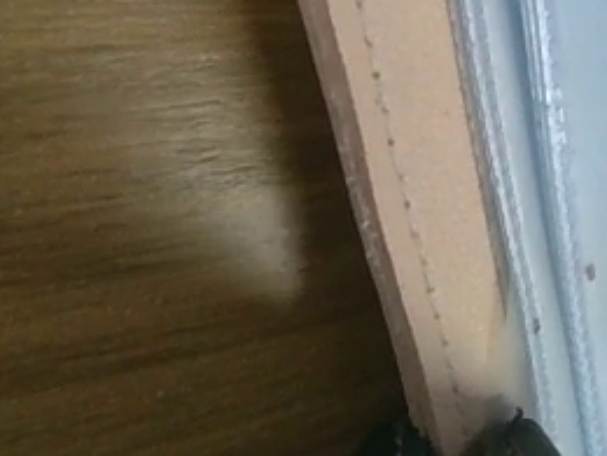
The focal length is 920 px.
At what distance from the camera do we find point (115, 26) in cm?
7.0

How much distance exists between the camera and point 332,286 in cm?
8.7

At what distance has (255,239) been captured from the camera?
0.268 ft

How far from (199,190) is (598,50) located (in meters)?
0.040

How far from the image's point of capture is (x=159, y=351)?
8.1cm

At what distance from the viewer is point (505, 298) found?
0.092 metres

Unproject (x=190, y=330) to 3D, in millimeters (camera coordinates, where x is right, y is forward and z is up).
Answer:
(-9, 82, -9)

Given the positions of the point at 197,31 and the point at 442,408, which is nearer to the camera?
the point at 197,31

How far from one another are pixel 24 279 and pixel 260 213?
0.019m

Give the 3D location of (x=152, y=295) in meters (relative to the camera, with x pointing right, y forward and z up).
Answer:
(-0.012, 0.079, -0.005)

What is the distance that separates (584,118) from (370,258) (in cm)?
2.5

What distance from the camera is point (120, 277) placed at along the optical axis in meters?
0.077

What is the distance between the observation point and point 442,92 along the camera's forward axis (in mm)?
81

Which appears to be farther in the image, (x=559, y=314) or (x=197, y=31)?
(x=559, y=314)

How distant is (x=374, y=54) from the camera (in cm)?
7.7

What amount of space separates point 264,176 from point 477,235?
0.073 feet

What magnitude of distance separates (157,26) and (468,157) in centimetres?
3.1

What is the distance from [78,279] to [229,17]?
0.078 ft

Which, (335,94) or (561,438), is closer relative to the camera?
(335,94)

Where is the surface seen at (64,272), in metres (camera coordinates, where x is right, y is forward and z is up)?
(-0.018, 0.074, -0.003)

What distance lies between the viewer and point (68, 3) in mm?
68
